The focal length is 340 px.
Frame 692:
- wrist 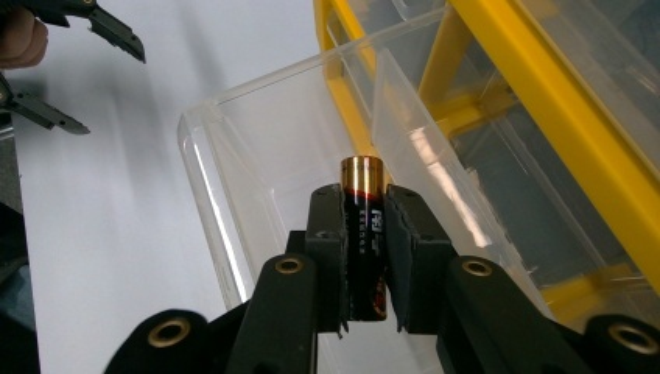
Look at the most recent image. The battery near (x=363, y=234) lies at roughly 96 millimeters from the camera.
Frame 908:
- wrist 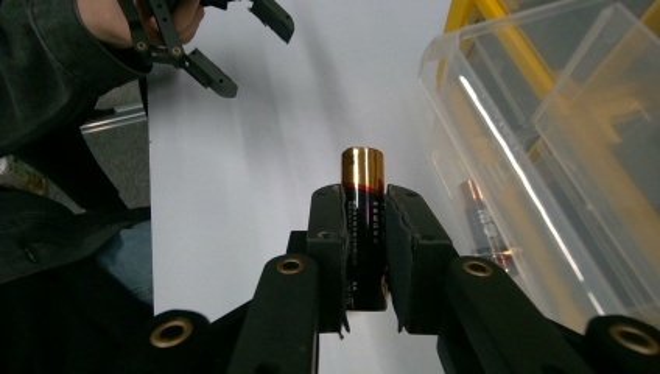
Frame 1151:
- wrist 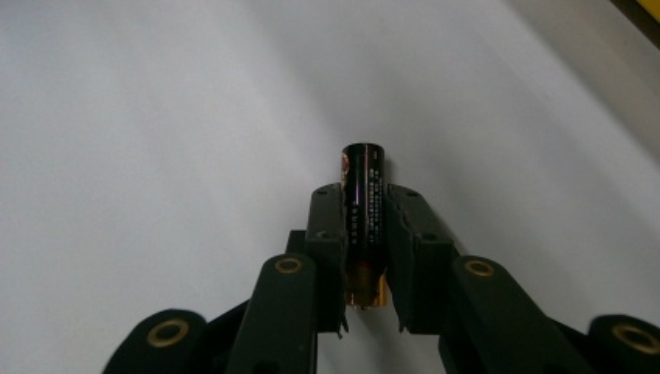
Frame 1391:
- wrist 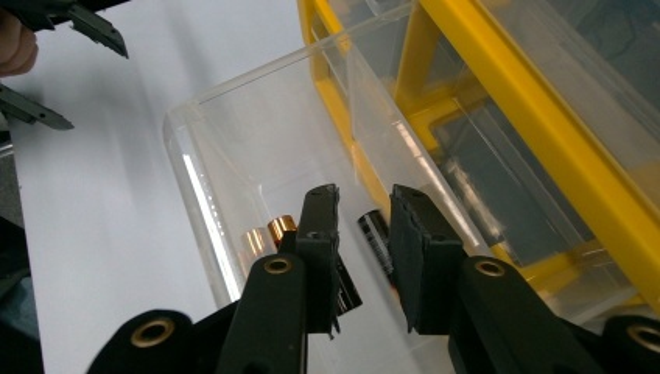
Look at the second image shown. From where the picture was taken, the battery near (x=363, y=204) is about 95 millimeters away.
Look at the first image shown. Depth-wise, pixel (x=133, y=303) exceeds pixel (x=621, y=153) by 197 millimeters.
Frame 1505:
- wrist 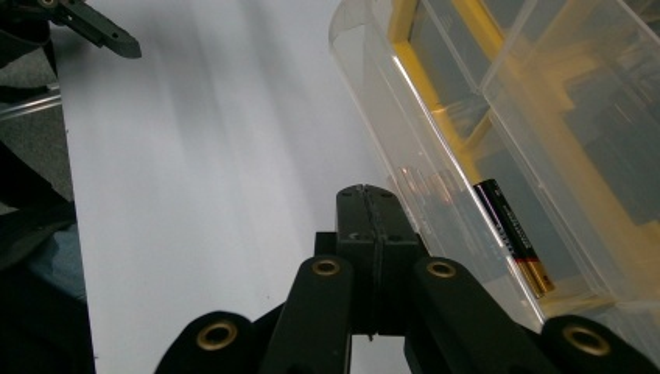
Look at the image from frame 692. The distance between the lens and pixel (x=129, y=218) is 307 millimeters.
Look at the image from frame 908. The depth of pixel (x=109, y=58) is 301 millimeters.
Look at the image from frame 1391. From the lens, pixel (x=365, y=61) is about 127 millimeters away.
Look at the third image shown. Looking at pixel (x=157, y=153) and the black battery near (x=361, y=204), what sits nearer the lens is the black battery near (x=361, y=204).
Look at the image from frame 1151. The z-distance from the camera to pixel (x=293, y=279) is 64 millimeters.
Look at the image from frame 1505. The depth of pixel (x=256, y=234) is 274 millimeters.
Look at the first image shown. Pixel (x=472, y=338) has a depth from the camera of 56 millimeters.
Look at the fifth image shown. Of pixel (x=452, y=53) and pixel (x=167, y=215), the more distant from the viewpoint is pixel (x=167, y=215).
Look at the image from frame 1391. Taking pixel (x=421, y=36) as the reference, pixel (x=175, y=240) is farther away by 160 millimeters.
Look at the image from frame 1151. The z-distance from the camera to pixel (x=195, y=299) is 108 millimeters.
